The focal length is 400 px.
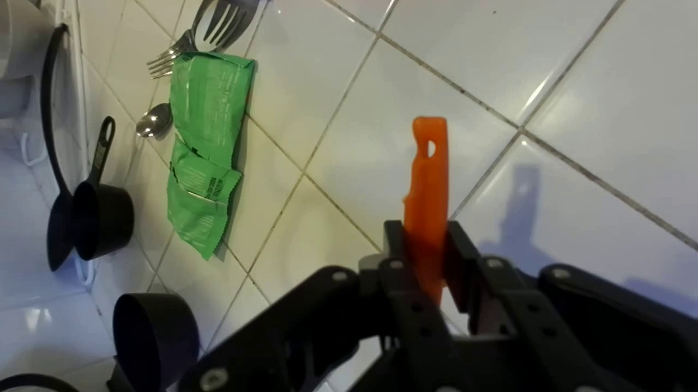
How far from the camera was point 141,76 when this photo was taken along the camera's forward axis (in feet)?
1.454

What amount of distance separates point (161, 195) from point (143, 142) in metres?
0.067

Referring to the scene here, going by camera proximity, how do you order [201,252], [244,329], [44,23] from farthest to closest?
[44,23] → [201,252] → [244,329]

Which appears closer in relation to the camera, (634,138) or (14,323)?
(634,138)

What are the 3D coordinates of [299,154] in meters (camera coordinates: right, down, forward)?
(-0.041, -0.034, 0.310)

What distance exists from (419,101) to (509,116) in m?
0.056

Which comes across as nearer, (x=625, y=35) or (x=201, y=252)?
(x=625, y=35)

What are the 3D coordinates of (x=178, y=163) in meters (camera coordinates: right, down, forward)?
(-0.157, -0.032, 0.361)

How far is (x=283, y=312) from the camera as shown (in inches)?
4.08

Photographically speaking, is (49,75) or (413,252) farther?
(49,75)

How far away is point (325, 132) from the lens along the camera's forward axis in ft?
0.961

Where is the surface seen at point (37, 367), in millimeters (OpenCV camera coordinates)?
(-344, 185, 439)

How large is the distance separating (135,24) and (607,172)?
47.7 centimetres

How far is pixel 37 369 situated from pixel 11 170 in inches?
14.48

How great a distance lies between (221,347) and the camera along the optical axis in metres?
0.093

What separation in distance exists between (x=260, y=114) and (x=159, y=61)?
145mm

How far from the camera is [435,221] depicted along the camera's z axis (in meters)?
0.155

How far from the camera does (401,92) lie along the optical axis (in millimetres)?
253

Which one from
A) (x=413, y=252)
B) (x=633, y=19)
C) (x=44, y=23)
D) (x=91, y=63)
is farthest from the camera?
(x=44, y=23)

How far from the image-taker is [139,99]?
0.447 metres

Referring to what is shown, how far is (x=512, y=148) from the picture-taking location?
0.215 m

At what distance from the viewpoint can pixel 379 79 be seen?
0.859 feet

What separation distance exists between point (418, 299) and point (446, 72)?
17.0 centimetres
